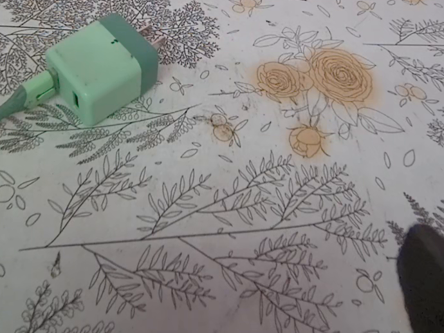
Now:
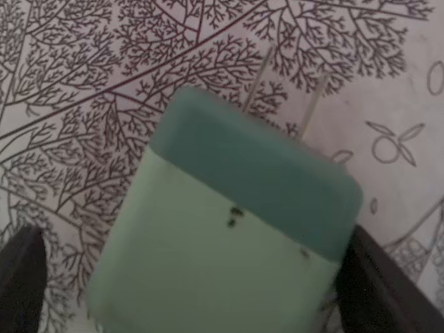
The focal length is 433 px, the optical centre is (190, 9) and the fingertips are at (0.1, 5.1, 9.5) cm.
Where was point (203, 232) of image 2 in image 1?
[101, 42]
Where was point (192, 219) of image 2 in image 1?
[99, 37]
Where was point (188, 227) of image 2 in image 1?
[97, 39]
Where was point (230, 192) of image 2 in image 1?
[115, 35]
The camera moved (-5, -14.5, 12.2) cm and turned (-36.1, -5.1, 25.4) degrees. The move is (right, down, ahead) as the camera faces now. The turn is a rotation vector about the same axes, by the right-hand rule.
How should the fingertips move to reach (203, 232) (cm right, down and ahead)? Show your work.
Match in image 1: (101, 42)
Lens distortion: small
With the camera's turn undone = (101, 42) rotated by (36.1, 5.1, -25.4) degrees = (90, -212)
Parallax in y = -212 − 232 = -444 px
Pixels from centre = -212 − 9 = -221 px
Depth = (focal length × move down − pixels from centre × move ahead) / parallax = (433 × (-14.5) − (-221) × 12.2) / (-444) = (-6278.5 − (-2696.2)) / (-444) = -3582.3 / (-444) = 8.1 cm
Right of the camera ≈ 0.2 cm
Down from the camera ≈ 3.9 cm
From the fingertips = (right, down, depth) − fingertips = (0.2, 3.9, 8.1) − (0.1, 5.1, 9.5) = (0.1, -1.2, -1.4) cm
Between the fingers? maybe
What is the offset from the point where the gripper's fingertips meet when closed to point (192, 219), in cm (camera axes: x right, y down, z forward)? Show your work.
Match in image 1: (99, 37)
Lens distortion: small
With the camera's turn undone = (99, 37) rotated by (36.1, 5.1, -25.4) degrees = (85, -217)
Parallax in y = -217 − 219 = -436 px
Pixels from centre = -217 − 9 = -226 px
Depth = (focal length × move down − pixels from centre × move ahead) / parallax = (433 × (-14.5) − (-226) × 12.2) / (-436) = (-6278.5 − (-2757.2)) / (-436) = -3521.3 / (-436) = 8.1 cm
Right of the camera ≈ 0.0 cm
Down from the camera ≈ 3.7 cm
From the fingertips = (right, down, depth) − fingertips = (0.0, 3.7, 8.1) − (0.1, 5.1, 9.5) = (-0.1, -1.4, -1.4) cm
Between the fingers? no
